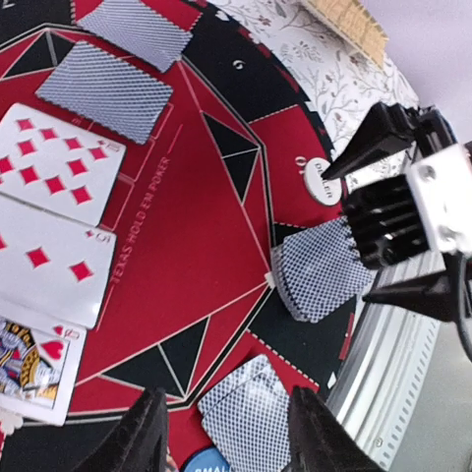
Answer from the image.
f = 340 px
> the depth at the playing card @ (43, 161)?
7.0 in
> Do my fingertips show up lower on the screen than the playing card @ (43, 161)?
yes
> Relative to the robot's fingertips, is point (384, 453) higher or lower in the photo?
lower
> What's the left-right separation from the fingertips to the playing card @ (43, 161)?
4.4 in left
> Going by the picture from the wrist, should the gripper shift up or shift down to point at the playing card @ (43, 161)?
up
